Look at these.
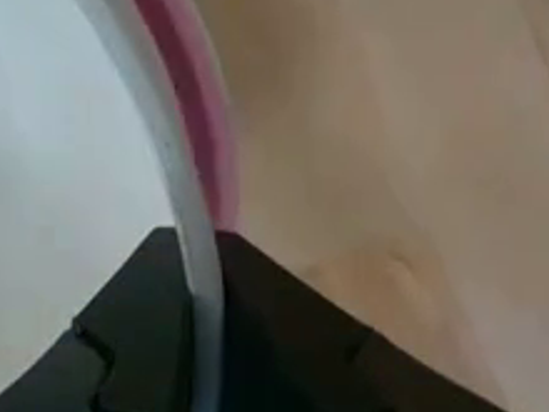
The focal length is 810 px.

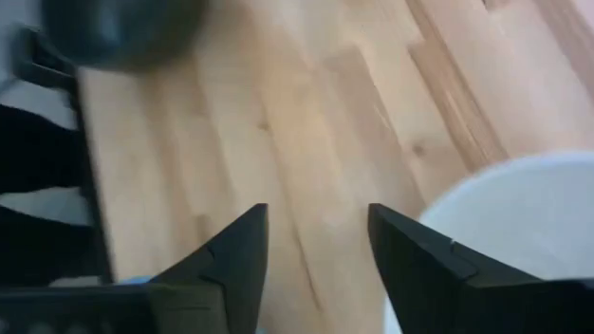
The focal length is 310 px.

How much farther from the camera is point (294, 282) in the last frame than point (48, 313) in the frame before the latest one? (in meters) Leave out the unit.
0.103
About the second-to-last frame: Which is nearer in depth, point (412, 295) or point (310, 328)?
point (310, 328)
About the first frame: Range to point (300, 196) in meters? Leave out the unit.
0.239
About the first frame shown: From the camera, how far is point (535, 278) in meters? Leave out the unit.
0.249
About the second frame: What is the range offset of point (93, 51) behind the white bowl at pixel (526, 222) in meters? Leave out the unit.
0.083
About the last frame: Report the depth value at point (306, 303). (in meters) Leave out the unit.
0.225
